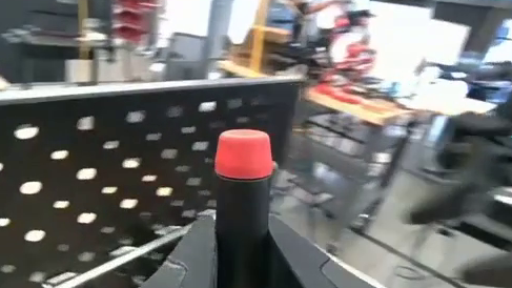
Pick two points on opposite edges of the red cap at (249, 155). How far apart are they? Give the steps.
Real size ≈ 1.4 cm
Endpoints: (216, 155), (271, 155)
Apparent size = 271 − 216 = 55 px
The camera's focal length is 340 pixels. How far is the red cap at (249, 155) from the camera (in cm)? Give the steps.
Depth = focal length × real size / apparent size = 340 × 1.4 / 55 = 8.7 cm
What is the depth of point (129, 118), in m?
0.16
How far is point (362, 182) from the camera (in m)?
2.02
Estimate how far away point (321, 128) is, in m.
2.60
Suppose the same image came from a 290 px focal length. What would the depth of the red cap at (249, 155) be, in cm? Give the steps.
Depth = focal length × real size / apparent size = 290 × 1.4 / 55 = 7.4 cm
